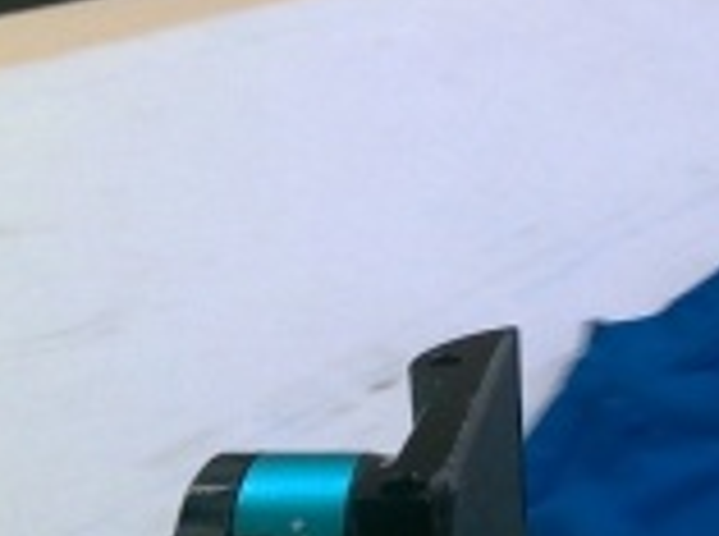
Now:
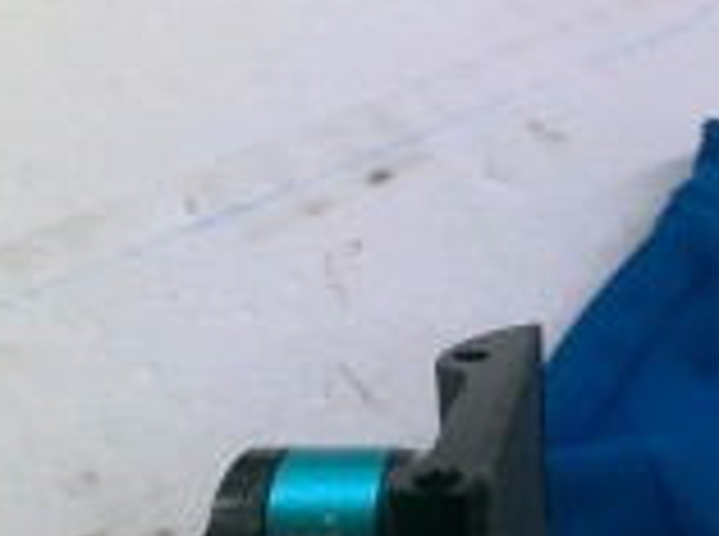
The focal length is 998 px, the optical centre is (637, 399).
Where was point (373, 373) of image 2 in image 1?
hidden
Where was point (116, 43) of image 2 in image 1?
[210, 328]
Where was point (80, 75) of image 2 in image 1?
[190, 350]
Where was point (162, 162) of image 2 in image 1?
[246, 395]
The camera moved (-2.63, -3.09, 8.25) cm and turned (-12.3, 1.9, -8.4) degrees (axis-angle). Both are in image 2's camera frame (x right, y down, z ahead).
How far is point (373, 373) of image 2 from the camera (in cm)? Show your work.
In image 1: hidden, so can't triangulate
Depth by eye: about 14.5 cm
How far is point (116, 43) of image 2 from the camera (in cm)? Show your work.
In image 1: (210, 328)
Lens distortion: small
Without the rotation = (210, 328) rotated by (12.3, -1.9, 8.4) degrees = (181, 34)
Parallax in x = 181 - 116 = 65 px
Pixels from centre = 181 - 637 = -456 px
Depth = (focal length * move right - pixels from centre * move ahead) / parallax = (998 * (-2.63) - (-456) * 8.25) / 65 = (-2624.74 - (-3762)) / 65 = 1137.26 / 65 = 17.5 cm
